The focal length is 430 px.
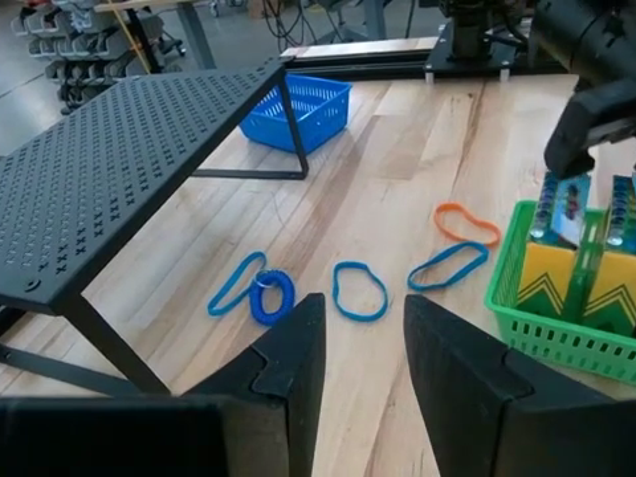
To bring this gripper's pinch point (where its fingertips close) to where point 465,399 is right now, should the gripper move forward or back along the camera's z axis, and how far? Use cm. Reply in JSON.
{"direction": "back", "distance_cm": 3.9}

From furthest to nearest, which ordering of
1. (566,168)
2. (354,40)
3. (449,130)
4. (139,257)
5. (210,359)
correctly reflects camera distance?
(354,40) → (449,130) → (139,257) → (210,359) → (566,168)

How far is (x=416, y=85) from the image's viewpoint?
0.66 m

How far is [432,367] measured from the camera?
0.275ft

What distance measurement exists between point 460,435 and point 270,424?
3.8 centimetres

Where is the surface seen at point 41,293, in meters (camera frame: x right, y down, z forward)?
(-0.154, 0.031, 0.240)

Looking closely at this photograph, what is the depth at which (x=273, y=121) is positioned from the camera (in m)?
0.55

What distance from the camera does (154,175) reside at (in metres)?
0.31

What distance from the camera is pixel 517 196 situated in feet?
1.37

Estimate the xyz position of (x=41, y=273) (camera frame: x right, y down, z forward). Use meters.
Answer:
(-0.163, 0.021, 0.254)

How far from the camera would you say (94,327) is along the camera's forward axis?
265 mm

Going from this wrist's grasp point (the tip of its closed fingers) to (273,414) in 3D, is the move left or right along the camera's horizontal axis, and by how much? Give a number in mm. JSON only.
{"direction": "left", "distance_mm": 18}

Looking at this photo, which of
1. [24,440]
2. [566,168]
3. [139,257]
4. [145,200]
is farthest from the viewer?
[139,257]

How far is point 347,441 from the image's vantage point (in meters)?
0.28

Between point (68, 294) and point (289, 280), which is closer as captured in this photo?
point (68, 294)

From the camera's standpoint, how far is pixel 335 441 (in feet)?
0.91

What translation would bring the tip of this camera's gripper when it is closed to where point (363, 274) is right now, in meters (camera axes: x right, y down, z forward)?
(0.028, 0.013, 0.275)

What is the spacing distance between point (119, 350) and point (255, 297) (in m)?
0.13

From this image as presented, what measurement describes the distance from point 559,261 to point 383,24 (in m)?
2.20

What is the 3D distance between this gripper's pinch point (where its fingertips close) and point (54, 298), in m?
0.20

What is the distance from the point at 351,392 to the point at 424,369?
0.750 ft

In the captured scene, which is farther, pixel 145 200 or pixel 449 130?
pixel 449 130

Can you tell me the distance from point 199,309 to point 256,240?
3.83 inches

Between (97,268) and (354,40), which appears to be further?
(354,40)

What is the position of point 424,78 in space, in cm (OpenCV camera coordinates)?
(16.6, -24.9, 66.5)

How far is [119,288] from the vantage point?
1.469 feet

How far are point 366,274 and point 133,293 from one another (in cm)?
23.7
